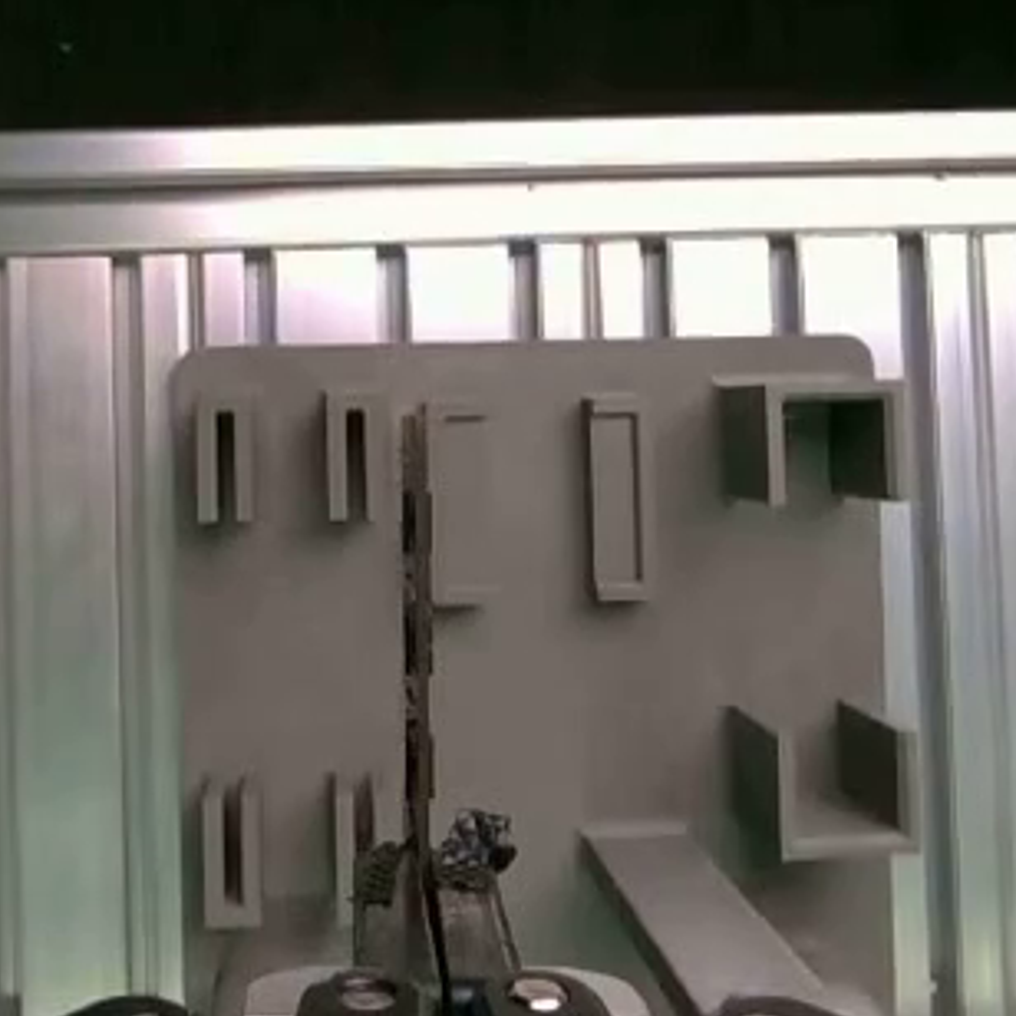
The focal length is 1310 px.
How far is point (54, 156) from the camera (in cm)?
38.9
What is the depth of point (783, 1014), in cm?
10.5
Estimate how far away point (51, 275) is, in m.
0.389
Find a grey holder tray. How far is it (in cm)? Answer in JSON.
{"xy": [654, 552], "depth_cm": 37.0}
